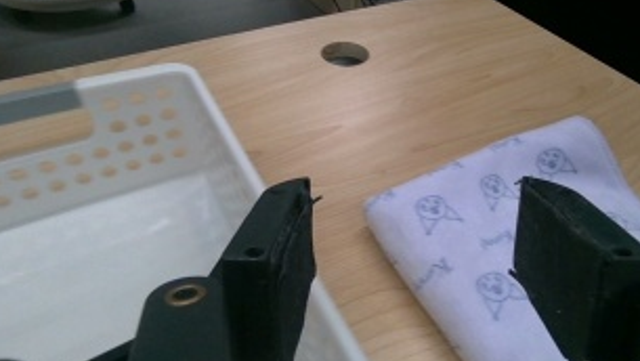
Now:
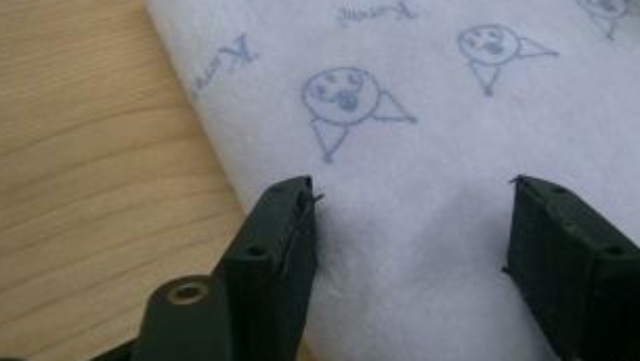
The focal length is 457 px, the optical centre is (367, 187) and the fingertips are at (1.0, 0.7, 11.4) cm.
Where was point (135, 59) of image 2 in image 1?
[366, 262]
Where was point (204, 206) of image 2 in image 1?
[424, 343]
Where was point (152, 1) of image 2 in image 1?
[385, 236]
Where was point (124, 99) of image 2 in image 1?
[367, 286]
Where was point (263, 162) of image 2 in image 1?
[465, 321]
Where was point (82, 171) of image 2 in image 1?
[358, 326]
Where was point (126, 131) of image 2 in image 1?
[373, 303]
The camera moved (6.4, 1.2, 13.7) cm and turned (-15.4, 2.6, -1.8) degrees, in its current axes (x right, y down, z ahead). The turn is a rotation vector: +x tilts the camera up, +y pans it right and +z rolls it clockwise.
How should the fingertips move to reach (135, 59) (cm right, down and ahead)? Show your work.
In image 1: (366, 262)
Lens distortion: small
With the camera's turn undone = (366, 262) rotated by (15.4, -2.6, 1.8) degrees = (345, 138)
Disparity in x = 345 − 135 = 210 px
Pixels from centre = 345 − 367 = -22 px
Depth = (focal length × move right − pixels from centre × move ahead) ÷ disparity = (457 × 6.4 − (-22) × 13.7) ÷ 210 = (2924.8 − (-301.4)) ÷ 210 = 3226.2 ÷ 210 = 15.4 cm
Right of the camera = (x − centre x) × depth ÷ focal length = (135 − 367) × 15.4 ÷ 457 = -7.8 cm
Down from the camera = (y − centre y) × depth ÷ focal length = (59 − 187) × 15.4 ÷ 457 = -4.3 cm
Offset = (right, down, depth) − fingertips = (-7.8, -4.3, 15.4) − (1.0, 0.7, 11.4) = (-8.8, -5.0, 4.0) cm
If I closed now, would that point be between the fingertips? no
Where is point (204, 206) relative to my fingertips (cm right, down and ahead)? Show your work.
In image 1: (424, 343)
Lens distortion: small
With the camera's turn undone = (424, 343) rotated by (15.4, -2.6, 1.8) degrees = (398, 215)
Disparity in x = 398 − 204 = 194 px
Pixels from centre = 398 − 367 = 31 px
Depth = (focal length × move right − pixels from centre × move ahead) ÷ disparity = (457 × 6.4 − 31 × 13.7) ÷ 194 = (2924.8 − 424.7) ÷ 194 = 2500.1 ÷ 194 = 12.9 cm
Right of the camera = (x − centre x) × depth ÷ focal length = (204 − 367) × 12.9 ÷ 457 = -4.6 cm
Down from the camera = (y − centre y) × depth ÷ focal length = (206 − 187) × 12.9 ÷ 457 = 0.5 cm
Offset = (right, down, depth) − fingertips = (-4.6, 0.5, 12.9) − (1.0, 0.7, 11.4) = (-5.6, -0.2, 1.5) cm
If I closed now, would that point be between the fingertips? no
